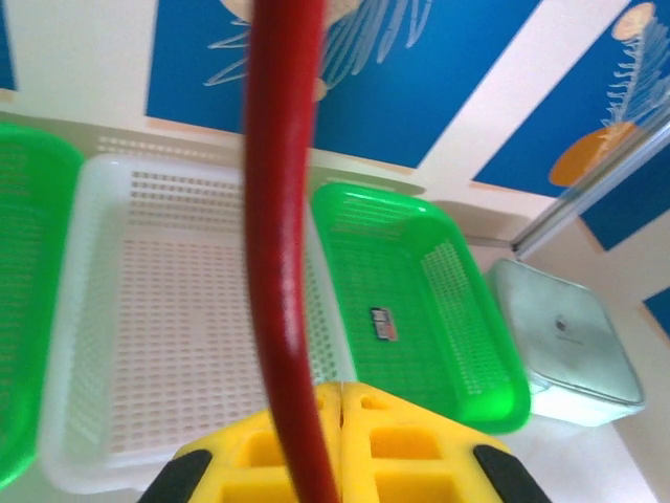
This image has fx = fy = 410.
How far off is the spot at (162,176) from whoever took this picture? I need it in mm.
497 millimeters.
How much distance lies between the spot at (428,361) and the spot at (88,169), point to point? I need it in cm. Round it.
Roughly 50 centimeters.
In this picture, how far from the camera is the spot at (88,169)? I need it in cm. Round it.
It's roughly 44 centimeters from the lens.
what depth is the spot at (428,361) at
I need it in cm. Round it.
61 centimeters, roughly.
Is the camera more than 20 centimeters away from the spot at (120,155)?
Yes
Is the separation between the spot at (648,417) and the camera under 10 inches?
No
